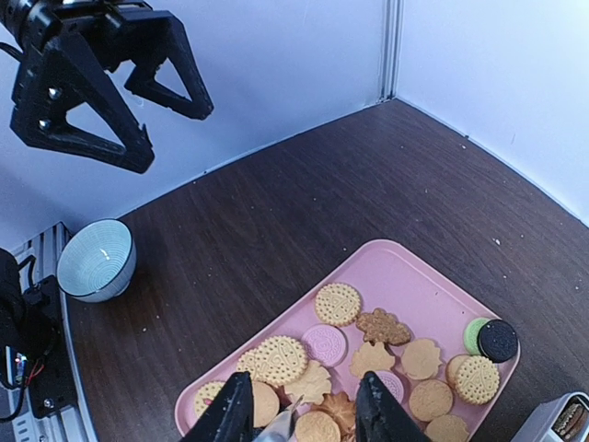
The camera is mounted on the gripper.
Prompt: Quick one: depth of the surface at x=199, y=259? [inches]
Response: About 14.6 inches from the camera.

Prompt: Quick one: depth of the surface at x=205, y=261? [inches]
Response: About 14.5 inches from the camera.

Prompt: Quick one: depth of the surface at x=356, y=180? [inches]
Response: About 17.7 inches from the camera.

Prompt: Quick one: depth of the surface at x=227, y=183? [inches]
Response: About 18.2 inches from the camera.

